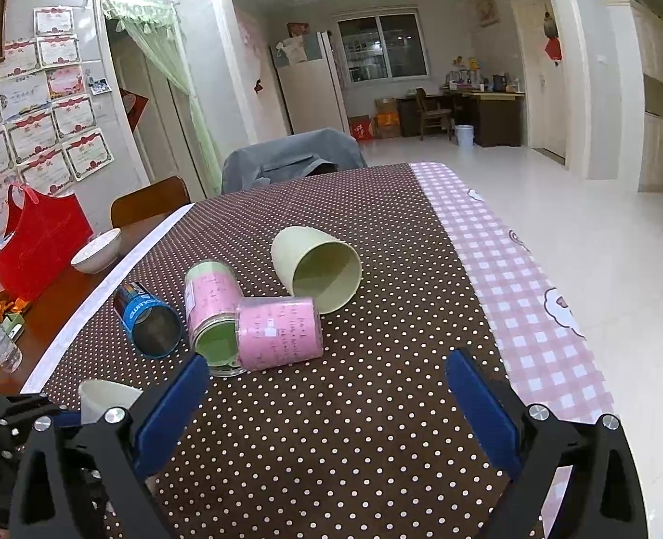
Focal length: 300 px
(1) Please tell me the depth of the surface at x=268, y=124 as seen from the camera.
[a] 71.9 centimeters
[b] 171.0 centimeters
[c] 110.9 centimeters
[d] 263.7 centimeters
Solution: d
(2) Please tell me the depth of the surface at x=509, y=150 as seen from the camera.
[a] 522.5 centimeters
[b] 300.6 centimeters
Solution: b
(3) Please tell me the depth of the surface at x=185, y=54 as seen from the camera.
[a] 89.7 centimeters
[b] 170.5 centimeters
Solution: b
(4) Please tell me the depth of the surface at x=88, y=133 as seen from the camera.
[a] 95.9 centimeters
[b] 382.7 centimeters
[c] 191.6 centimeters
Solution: a
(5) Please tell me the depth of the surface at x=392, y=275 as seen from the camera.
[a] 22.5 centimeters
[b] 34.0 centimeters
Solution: b
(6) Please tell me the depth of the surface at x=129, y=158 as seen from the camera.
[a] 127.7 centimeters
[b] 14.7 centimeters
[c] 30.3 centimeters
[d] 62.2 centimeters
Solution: a
